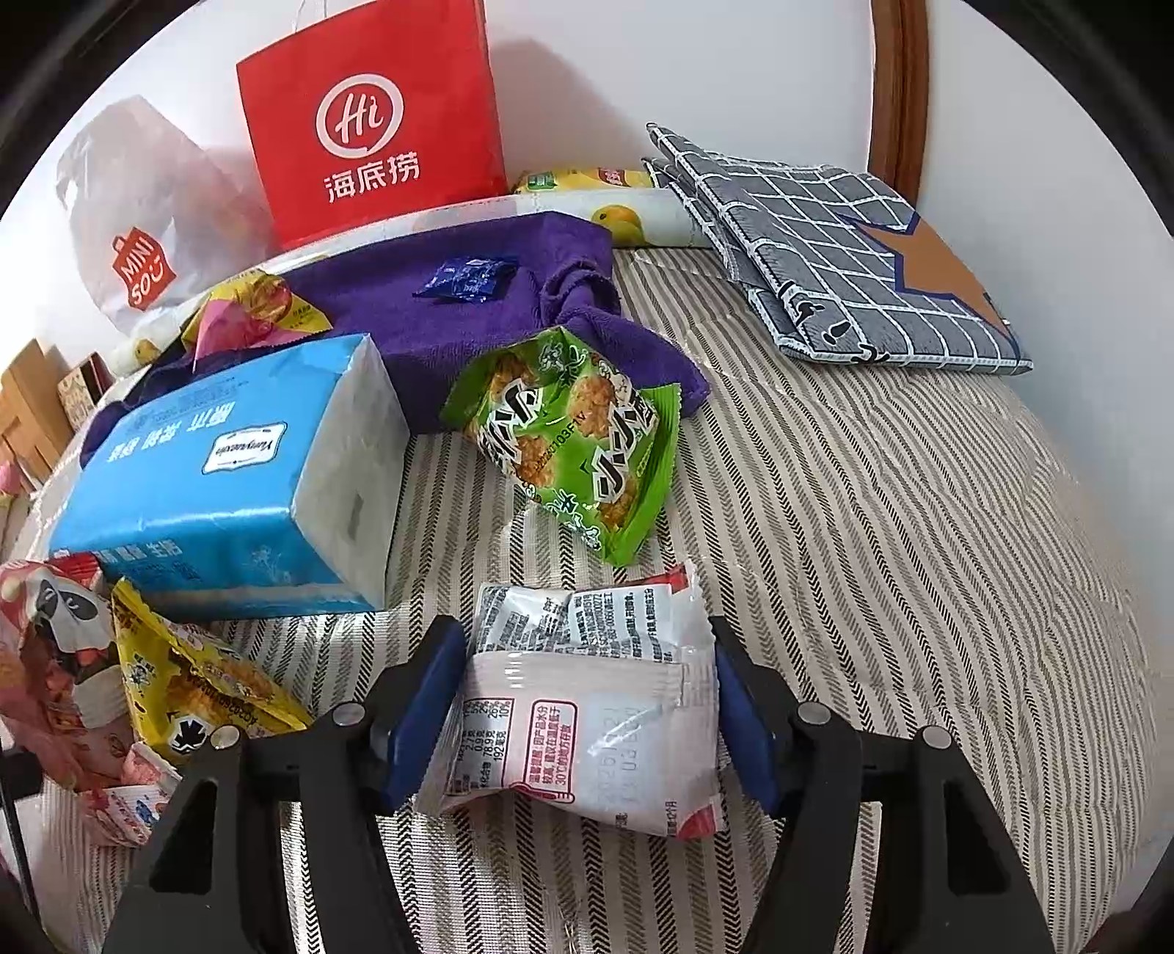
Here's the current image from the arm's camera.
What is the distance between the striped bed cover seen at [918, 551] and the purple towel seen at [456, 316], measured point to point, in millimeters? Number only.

265

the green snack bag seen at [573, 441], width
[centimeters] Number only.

5.0

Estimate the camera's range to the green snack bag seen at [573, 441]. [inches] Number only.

5.1

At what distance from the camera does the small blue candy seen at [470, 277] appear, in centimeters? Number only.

25.3

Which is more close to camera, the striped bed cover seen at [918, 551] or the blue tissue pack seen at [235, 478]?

blue tissue pack

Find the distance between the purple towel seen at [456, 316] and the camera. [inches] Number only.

9.7

